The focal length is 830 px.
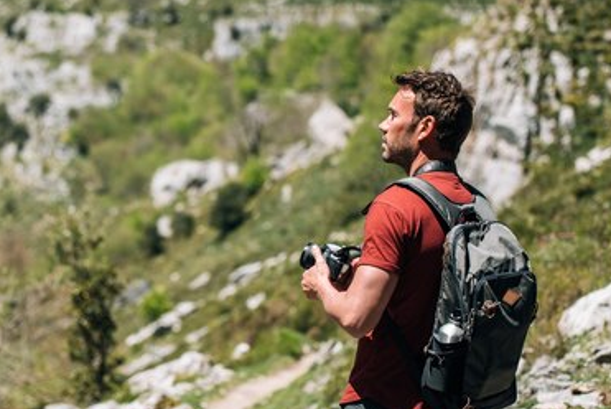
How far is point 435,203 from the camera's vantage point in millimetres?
3731

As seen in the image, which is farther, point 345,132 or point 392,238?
point 345,132

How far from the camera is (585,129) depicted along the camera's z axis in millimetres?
21137

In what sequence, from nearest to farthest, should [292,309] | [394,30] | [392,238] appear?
[392,238] < [292,309] < [394,30]

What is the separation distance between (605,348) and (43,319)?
18553 millimetres

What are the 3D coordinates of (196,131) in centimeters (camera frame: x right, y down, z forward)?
(-1033, -696, 7826)

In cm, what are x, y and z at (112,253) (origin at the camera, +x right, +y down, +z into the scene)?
(-1213, 308, 5166)

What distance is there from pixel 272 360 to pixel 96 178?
64.9 m

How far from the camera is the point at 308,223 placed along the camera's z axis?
110 feet

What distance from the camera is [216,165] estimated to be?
61859mm

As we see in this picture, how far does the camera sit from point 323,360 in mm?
14039

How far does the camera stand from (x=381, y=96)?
1657 inches

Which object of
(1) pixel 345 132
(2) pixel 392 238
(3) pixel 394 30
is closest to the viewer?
(2) pixel 392 238

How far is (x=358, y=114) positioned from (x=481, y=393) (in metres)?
50.6

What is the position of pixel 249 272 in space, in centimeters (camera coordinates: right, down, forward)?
(-210, 254, 3098)

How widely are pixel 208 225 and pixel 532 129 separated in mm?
29378

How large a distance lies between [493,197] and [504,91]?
119 inches

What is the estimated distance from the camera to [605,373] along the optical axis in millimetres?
7508

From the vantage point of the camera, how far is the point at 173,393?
14343 millimetres

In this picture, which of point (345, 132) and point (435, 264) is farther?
point (345, 132)

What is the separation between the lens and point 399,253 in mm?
3606

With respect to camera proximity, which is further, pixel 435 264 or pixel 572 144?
pixel 572 144

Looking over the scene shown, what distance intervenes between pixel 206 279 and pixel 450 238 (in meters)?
33.2
